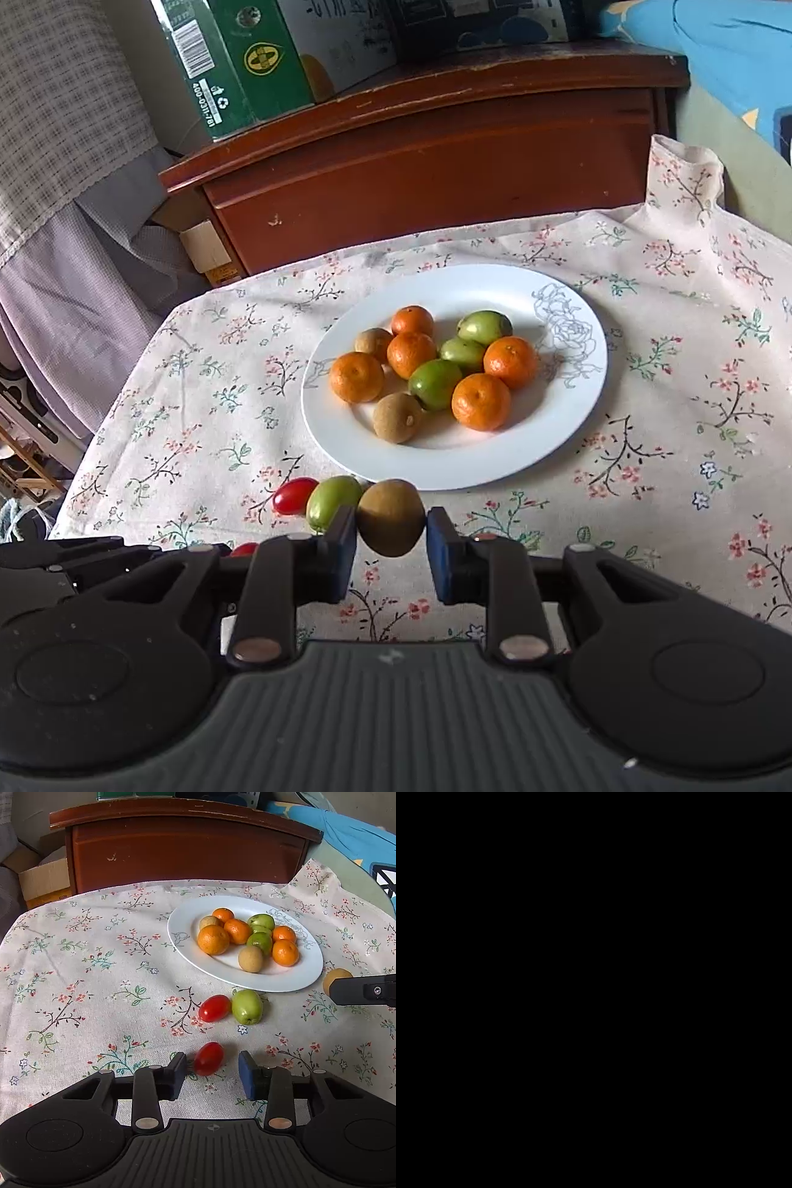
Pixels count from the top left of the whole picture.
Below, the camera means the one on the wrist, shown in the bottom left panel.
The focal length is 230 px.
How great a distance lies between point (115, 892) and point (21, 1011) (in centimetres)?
24.3

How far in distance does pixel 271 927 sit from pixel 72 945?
255 millimetres

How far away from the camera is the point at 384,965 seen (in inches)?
11.10

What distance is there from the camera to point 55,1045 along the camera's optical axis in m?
0.161

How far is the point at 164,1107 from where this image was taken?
141mm

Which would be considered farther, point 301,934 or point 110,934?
point 301,934

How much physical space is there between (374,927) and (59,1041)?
0.456 meters

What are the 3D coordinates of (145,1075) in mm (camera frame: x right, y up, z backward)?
(-23, -37, -93)

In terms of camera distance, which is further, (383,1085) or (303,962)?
(303,962)

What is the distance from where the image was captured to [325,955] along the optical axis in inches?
11.34

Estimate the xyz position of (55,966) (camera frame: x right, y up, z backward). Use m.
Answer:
(-0.164, 0.029, -0.224)

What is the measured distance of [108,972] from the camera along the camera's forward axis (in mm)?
224

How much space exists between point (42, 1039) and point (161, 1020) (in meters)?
0.112

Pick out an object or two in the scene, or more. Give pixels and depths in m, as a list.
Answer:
- green fruit (247, 1006): 0.185 m
- red cherry tomato (208, 1058): 0.155 m
- floral tablecloth (92, 987): 0.209 m

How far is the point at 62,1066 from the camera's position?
0.149 meters

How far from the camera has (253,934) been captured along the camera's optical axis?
249mm

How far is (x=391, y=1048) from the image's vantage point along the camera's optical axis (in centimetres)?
18.4

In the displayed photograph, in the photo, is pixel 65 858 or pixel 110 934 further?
pixel 65 858
